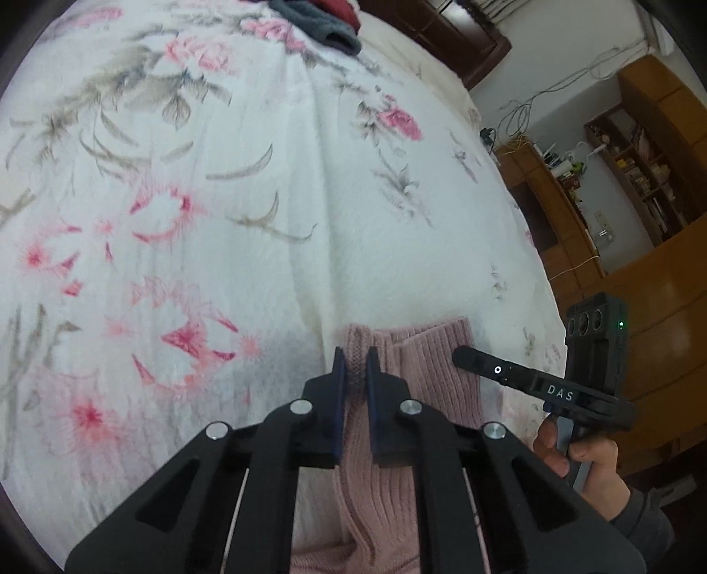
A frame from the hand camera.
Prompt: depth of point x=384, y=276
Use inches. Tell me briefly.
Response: The camera is separated from point x=384, y=276 by 8.4 inches.

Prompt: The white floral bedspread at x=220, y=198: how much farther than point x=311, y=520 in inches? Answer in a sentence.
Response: The depth of the white floral bedspread at x=220, y=198 minus the depth of point x=311, y=520 comes out to 1.6 inches.

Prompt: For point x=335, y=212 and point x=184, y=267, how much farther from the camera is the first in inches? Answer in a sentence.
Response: From the camera, point x=335, y=212 is more distant than point x=184, y=267 by 3.6 inches.

